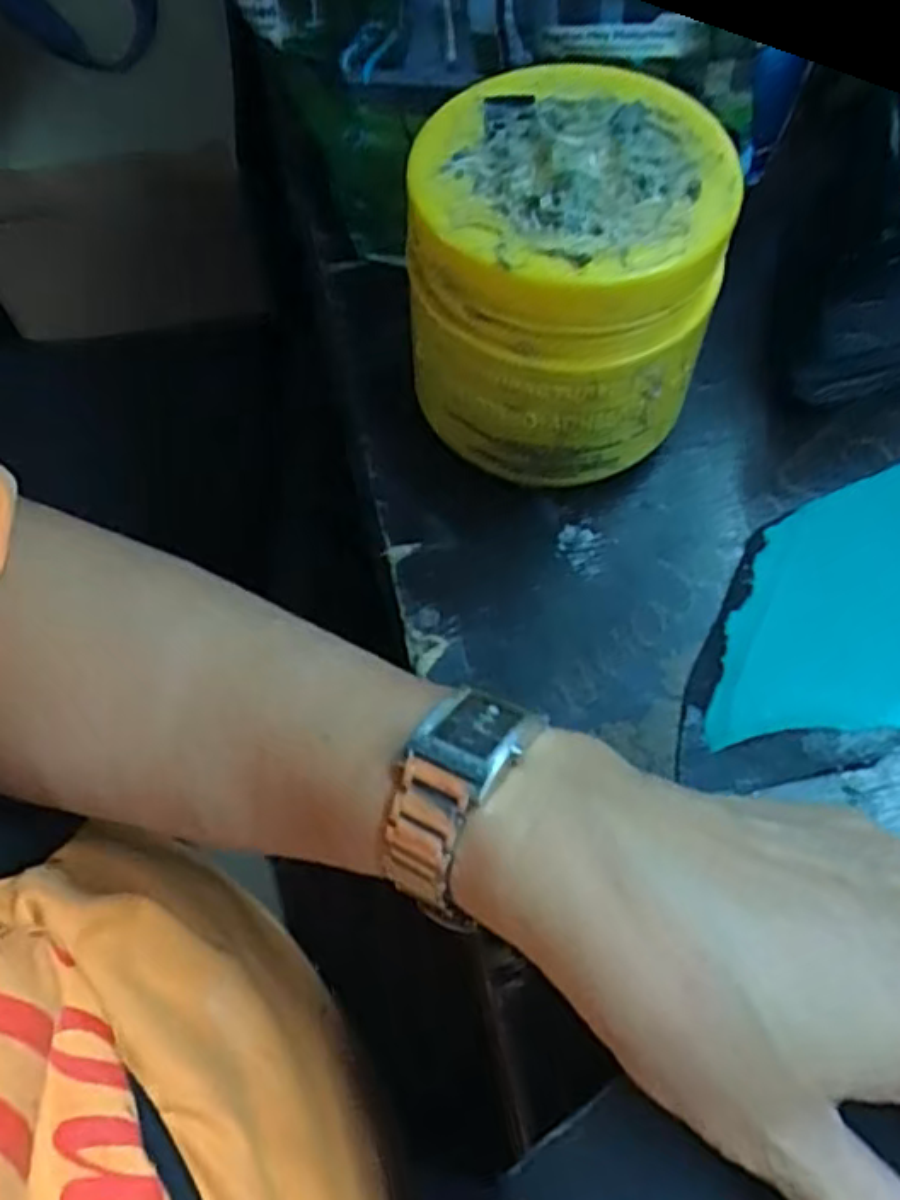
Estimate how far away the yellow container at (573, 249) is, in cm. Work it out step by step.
Edge pixels: (573, 64), (573, 487)
True span: about 12.9 cm
Apparent span = 487 - 64 = 423 px
Focal length: about 960 px
Distance = focal length * true span / apparent span = 960 * 12.9 / 423 = 29.3 cm
